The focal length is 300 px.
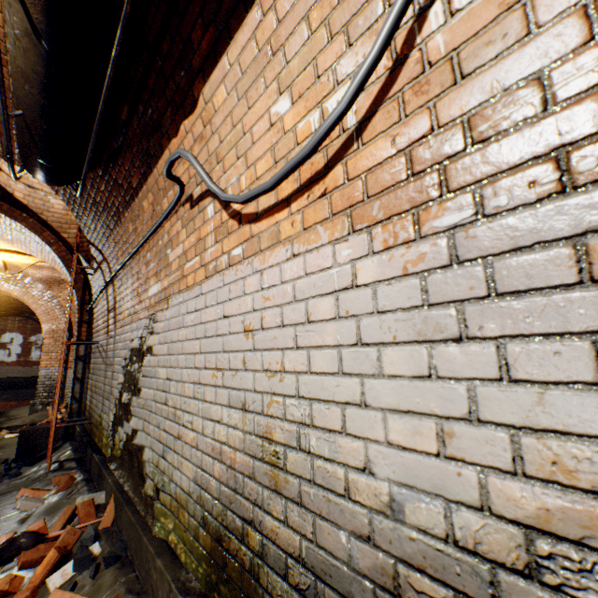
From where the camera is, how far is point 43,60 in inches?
67.5

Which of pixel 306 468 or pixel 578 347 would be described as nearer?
pixel 578 347

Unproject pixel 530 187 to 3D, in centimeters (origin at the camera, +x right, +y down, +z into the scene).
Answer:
(49, -24, 64)

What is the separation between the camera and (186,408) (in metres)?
1.95

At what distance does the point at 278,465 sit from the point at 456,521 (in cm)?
68

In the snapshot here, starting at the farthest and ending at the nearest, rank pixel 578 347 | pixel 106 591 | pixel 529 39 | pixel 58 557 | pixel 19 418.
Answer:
pixel 19 418
pixel 58 557
pixel 106 591
pixel 529 39
pixel 578 347

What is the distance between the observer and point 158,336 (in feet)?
8.38

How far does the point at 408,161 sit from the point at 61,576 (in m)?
3.31

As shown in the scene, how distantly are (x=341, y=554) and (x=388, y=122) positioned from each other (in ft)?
4.37

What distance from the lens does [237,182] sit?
1.62 meters

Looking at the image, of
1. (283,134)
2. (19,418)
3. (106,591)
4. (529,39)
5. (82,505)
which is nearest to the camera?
(529,39)

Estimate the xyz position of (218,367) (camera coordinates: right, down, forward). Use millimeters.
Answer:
(-450, 383, 1666)

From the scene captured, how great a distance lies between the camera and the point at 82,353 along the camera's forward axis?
594 cm

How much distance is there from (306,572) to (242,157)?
1803 mm

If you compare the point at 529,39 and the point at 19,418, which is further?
the point at 19,418

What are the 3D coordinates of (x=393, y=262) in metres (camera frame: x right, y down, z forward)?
(0.28, -0.11, 0.87)

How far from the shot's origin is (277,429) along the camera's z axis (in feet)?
4.00

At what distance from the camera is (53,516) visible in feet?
10.1

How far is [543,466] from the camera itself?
58 cm

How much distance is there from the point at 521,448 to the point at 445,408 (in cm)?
16

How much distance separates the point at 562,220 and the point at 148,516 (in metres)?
2.95

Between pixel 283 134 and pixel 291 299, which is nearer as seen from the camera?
pixel 291 299

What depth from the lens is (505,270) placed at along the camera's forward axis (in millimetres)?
659
